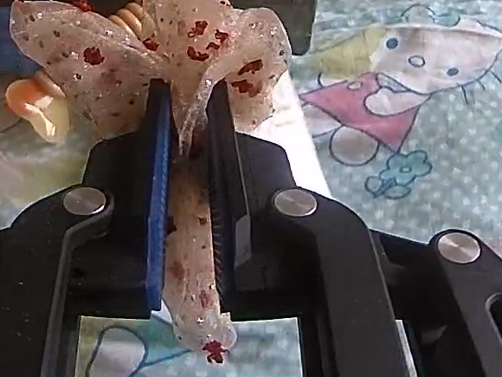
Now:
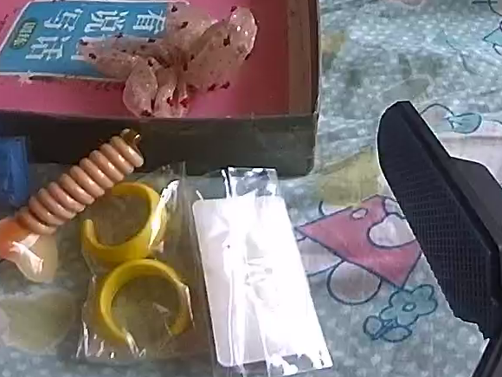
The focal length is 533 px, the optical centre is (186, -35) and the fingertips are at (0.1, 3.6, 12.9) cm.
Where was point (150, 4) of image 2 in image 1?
out of view
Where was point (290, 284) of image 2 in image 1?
[296, 140]
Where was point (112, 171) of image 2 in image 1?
[126, 34]
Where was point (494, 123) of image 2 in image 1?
[472, 22]
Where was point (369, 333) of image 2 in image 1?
[370, 190]
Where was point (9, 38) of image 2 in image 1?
out of view
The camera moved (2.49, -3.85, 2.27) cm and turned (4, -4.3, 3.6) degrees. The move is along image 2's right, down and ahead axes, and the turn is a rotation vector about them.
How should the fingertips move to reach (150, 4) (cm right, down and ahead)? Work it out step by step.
Match in image 1: out of view, so can't triangulate
Depth ≈ 36.9 cm
Right of the camera = (x - centre x) × depth / focal length = (150 - 186) × 36.9 / 533 = -2.5 cm
Down from the camera = (y - centre y) × depth / focal length = (4 - (-35)) × 36.9 / 533 = 2.7 cm
From the fingertips = (right, down, depth) - fingertips = (-2.5, 2.7, 36.9) - (0.1, 3.6, 12.9) = (-2.6, -0.9, 24.0) cm
Is that point where the fingertips would close? no
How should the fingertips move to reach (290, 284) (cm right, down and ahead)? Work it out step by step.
Match in image 1: (296, 140)
Lens distortion: too large to triangulate
Depth ≈ 16.9 cm
Right of the camera ≈ 3.9 cm
Down from the camera ≈ 11.8 cm
From the fingertips = (right, down, depth) - fingertips = (3.9, 11.8, 16.9) - (0.1, 3.6, 12.9) = (3.8, 8.2, 4.0) cm
Is that point where the fingertips would close? no
